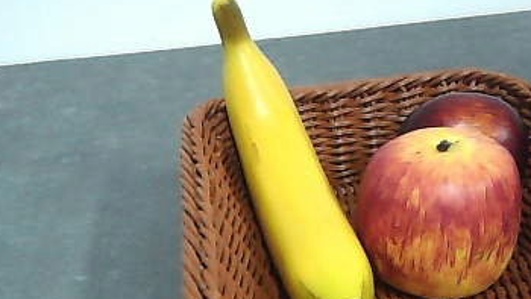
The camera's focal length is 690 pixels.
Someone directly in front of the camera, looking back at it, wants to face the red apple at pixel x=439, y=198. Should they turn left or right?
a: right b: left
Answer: b
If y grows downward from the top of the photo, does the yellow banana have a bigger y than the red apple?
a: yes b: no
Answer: a
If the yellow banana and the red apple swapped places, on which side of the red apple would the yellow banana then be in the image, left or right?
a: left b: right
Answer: b
